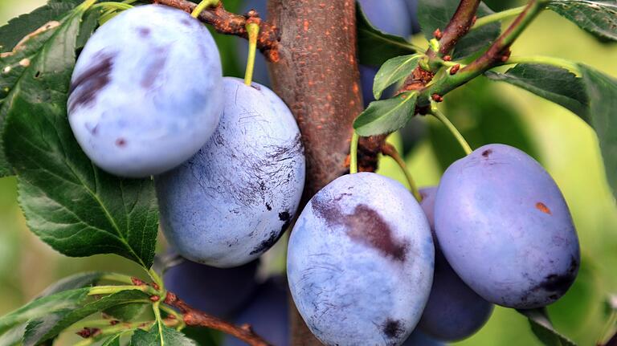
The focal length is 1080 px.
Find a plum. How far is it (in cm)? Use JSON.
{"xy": [235, 181], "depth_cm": 27.9}
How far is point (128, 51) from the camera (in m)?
0.256
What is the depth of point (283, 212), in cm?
28.8
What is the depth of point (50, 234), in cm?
27.0
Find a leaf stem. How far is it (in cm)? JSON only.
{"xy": [546, 62], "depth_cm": 27.4}
